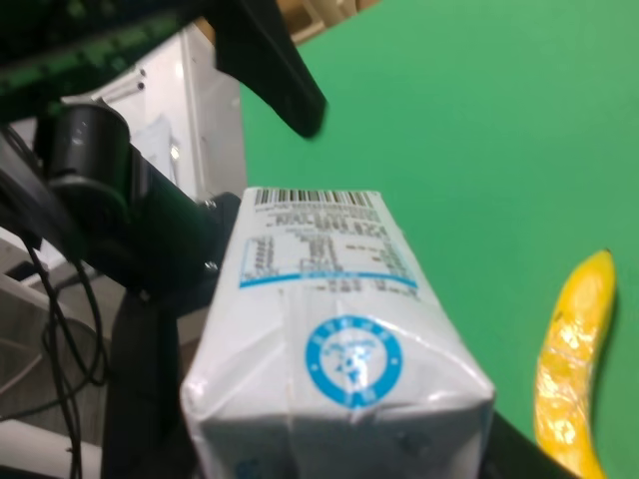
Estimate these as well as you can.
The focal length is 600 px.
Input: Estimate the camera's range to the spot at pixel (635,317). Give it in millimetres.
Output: 361 millimetres
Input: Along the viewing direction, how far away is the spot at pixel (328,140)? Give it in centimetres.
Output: 53.5 centimetres
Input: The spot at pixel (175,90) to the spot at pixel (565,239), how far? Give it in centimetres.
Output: 76.6 centimetres
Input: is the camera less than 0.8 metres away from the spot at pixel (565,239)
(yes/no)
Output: yes
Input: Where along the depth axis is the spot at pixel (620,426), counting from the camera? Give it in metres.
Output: 0.339 metres
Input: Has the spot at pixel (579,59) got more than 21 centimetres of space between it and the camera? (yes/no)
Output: yes
